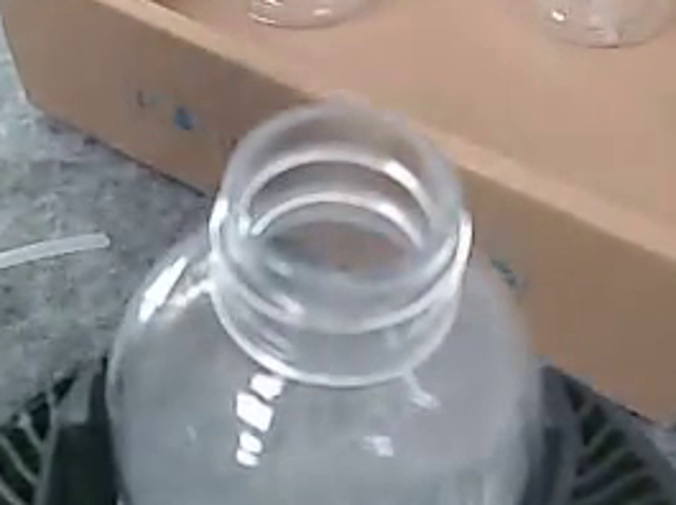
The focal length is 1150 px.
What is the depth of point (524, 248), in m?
0.200
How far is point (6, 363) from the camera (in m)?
0.234
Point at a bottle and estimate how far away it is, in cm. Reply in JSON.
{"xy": [325, 386], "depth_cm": 11.5}
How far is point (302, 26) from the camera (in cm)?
28.5
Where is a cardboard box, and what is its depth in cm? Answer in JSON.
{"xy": [646, 182], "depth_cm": 25.8}
